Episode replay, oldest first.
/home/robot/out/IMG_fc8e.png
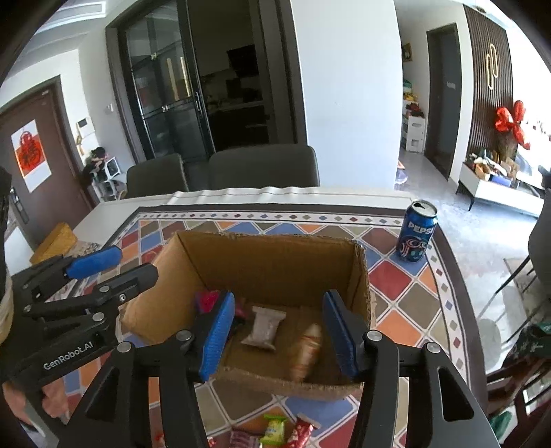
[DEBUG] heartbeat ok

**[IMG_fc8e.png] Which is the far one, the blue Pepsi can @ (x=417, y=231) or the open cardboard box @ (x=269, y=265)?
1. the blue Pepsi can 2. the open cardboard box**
1

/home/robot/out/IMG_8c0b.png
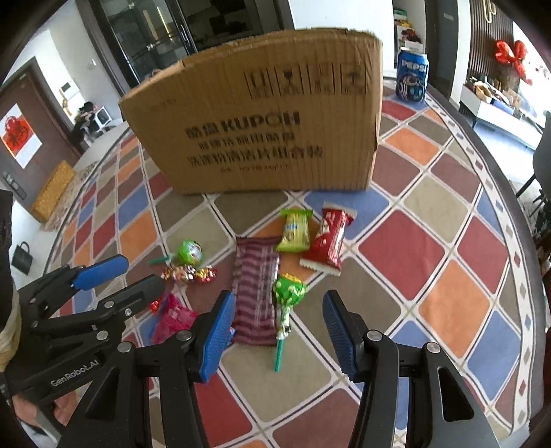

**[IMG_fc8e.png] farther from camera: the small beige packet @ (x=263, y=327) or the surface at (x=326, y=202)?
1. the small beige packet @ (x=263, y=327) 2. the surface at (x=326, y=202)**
2

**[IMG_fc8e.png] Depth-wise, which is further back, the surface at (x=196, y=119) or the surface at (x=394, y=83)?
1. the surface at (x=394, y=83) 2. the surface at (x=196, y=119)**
2

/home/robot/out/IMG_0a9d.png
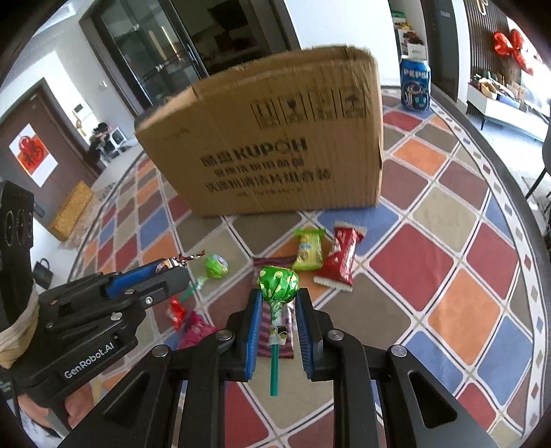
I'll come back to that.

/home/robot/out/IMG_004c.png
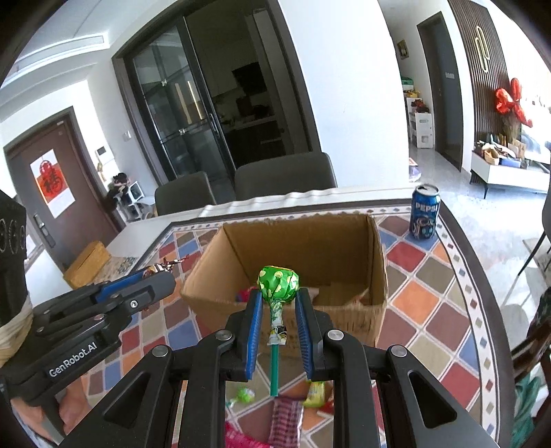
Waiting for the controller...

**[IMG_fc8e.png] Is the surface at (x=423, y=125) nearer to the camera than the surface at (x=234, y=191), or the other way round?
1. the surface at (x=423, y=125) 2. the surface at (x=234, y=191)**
2

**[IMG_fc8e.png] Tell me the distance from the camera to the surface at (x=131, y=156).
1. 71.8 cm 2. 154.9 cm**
2

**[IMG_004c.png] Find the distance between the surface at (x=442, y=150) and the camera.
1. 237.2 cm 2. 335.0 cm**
1

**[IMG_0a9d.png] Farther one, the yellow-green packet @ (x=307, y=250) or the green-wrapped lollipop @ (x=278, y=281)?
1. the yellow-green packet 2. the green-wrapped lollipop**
1

